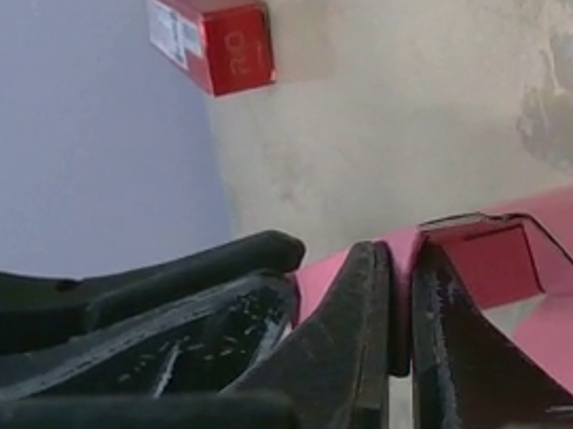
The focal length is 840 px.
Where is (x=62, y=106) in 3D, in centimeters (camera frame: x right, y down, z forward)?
(-18.9, -9.3, 74.0)

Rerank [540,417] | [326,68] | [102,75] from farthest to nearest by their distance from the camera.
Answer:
[102,75], [326,68], [540,417]

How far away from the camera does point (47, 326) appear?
0.265m

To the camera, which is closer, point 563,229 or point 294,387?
point 294,387

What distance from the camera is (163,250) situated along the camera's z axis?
30.31 inches

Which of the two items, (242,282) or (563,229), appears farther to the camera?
(242,282)

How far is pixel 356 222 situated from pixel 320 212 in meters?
0.057

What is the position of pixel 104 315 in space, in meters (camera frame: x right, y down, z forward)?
(-0.053, 0.030, 0.259)

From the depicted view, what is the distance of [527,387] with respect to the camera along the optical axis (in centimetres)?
8.3

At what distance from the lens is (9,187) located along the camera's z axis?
735 mm

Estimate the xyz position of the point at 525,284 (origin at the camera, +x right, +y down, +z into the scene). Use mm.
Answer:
(44, 13, 151)

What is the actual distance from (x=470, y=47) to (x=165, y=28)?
34.9 cm

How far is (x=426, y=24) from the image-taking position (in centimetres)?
29.3

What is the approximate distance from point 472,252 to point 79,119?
2.101 feet

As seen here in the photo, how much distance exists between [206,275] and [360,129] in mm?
155

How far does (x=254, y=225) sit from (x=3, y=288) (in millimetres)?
371

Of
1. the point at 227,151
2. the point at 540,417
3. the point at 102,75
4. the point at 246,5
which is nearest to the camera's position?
the point at 540,417

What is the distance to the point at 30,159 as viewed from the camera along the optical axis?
73.8 cm

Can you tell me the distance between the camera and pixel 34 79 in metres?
0.734

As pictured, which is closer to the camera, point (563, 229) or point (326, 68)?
point (563, 229)

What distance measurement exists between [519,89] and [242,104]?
368mm

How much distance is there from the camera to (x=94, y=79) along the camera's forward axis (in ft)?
2.445

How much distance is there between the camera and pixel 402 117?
0.332m
